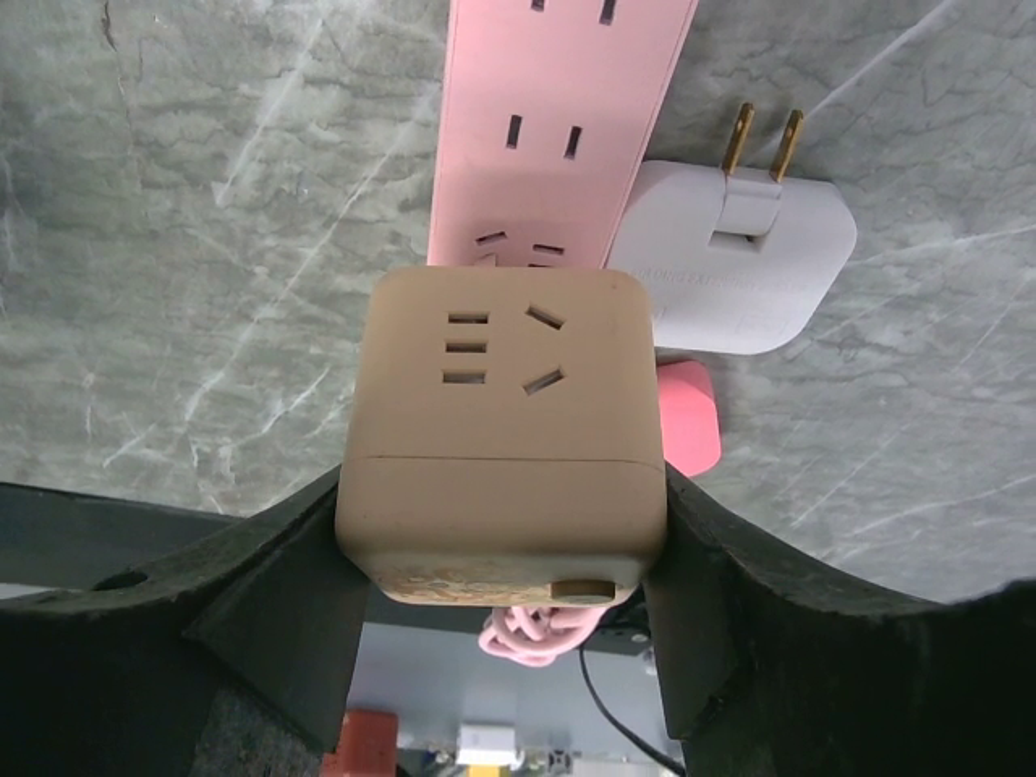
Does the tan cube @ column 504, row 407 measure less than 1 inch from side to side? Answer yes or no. no
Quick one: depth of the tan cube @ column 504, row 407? 0.110 meters
